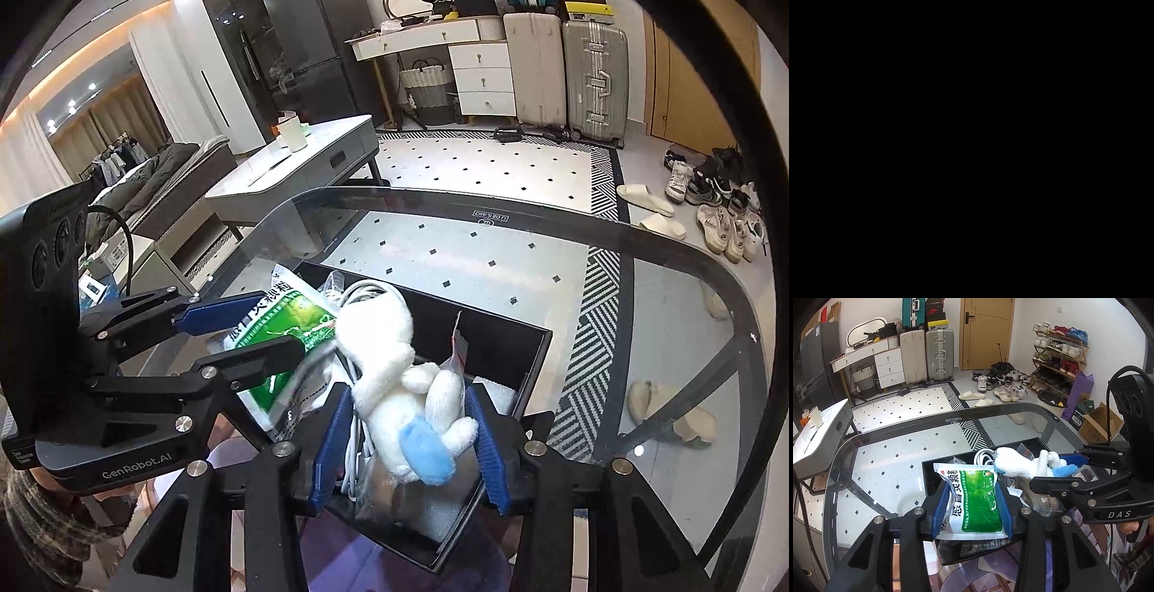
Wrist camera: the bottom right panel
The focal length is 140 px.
What depth would a depth sensor at the camera report for the plush toy at (1018, 462) (inches)? Roughly is fine. Reply in plain English.

The plush toy at (1018, 462) sits about 5 inches away.

hey which is further back, the surface at (882, 387) or the black box at (926, 479)
Reply in plain English.

The surface at (882, 387) is farther.

How far does the camera sit from the surface at (1040, 401) (inches)? Roughly is fine. Reply in plain English.

Looks like 34 inches.

The surface at (926, 521) is how far from the camera (inches)? Roughly is fine. Reply in plain English.

That's 3 inches.

Distance of the surface at (954, 484) from the lens (inches)? Roughly is fine. Reply in plain English.

Its depth is about 5 inches.

Is the surface at (879, 390) or is the surface at (1076, 409) the farther one from the camera? Reply in plain English.

the surface at (879, 390)

